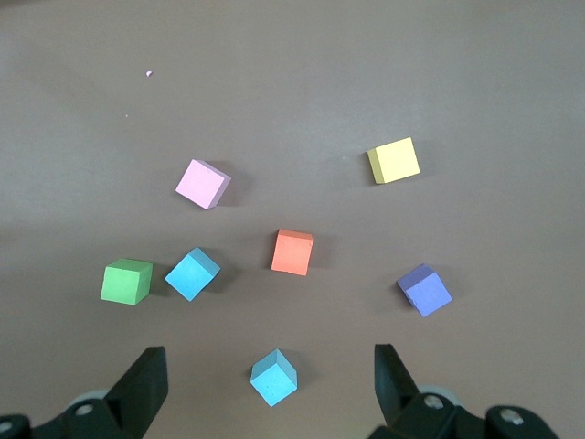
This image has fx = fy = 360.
Operator: What distance is the point at [335, 275] from the camera at?
Robot: approximately 25.8 inches
Operator: Give an estimate of the distance between the point at [41, 286] and the point at [520, 30].
Robot: approximately 38.3 inches
Operator: What depth does the camera see the point at [366, 316] at?
Robot: approximately 26.2 inches
Operator: How far from the camera would you say the point at [137, 200] is?
Robot: approximately 25.1 inches
Operator: Give an estimate of the distance between the point at [236, 200] and the point at [137, 200].
Robot: approximately 7.0 inches
Operator: Please determine how far apart the point at [156, 315] and the point at [335, 275] are.
Robot: approximately 13.5 inches
Operator: In this photo, does the point at [236, 200] lie less than 60 inches from the point the shot was taken from? Answer yes or no.
Robot: yes
Operator: What distance separates the point at [41, 286] from the camera?
Robot: approximately 25.8 inches
